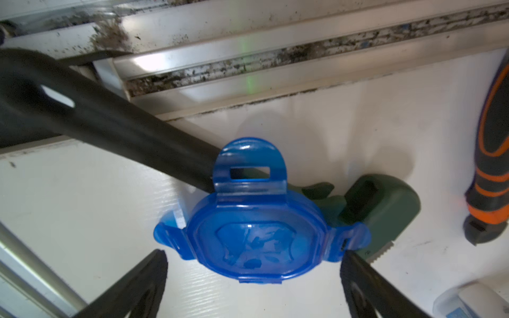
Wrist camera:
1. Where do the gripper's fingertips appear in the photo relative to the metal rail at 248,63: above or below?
below
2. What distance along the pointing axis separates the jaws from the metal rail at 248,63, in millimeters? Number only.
48
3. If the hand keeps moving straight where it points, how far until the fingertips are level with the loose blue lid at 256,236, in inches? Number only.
0.3
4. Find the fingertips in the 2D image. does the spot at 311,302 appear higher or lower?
lower
